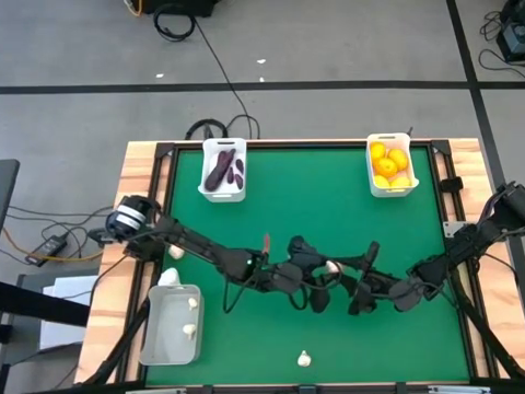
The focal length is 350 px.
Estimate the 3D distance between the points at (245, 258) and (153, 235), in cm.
19.3
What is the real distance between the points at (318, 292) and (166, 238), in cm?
33.9
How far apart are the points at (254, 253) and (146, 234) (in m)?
0.223
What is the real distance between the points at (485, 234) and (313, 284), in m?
0.376
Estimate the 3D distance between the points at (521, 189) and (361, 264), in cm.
36.3
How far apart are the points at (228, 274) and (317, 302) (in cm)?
20.5
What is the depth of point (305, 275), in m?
0.779
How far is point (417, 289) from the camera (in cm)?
72.1
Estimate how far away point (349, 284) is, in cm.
85.4
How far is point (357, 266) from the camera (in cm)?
81.8
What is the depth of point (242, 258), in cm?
74.5
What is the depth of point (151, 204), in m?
0.688
